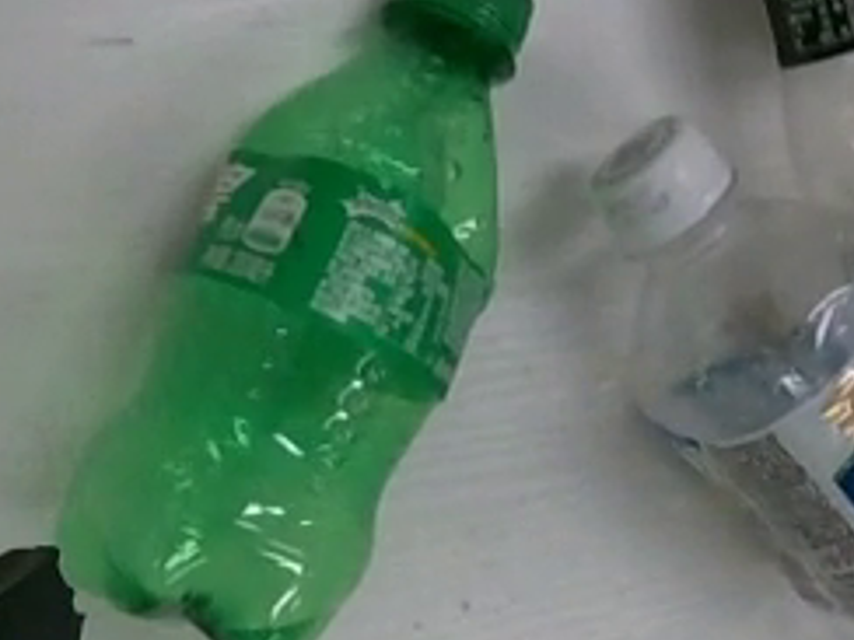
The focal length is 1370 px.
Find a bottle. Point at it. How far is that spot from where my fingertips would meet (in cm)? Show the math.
Where the fingertips would meet: at (481, 578), depth ≈ 14.9 cm
Bottle: at (327, 302), depth ≈ 26.4 cm
Ahead = object depth − fingertip depth = 26.4 − 14.9 = 11.5 cm
Right of the fingertips ≈ -3.4 cm
Down from the fingertips ≈ -4.1 cm
Distance = √(ahead² + right² + down²) = √(11.5² + (-3.4)² + (-4.1)²) = 12.7 cm
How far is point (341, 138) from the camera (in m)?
0.275
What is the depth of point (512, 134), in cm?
33.4
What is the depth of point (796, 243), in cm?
30.9
